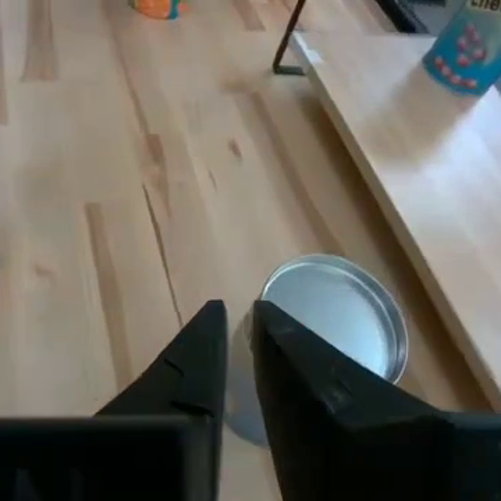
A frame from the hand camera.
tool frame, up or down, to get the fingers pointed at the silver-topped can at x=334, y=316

For pointing at the silver-topped can at x=334, y=316, the required vertical shift in the gripper's frame is down.

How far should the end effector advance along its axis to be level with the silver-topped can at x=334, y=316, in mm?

Counting only the direction the gripper points, the silver-topped can at x=334, y=316 is ahead of the jaw tips by 72mm.

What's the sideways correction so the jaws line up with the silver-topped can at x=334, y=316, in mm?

Centering the tool tip on the silver-topped can at x=334, y=316 calls for a sideways translation of 43mm to the right.

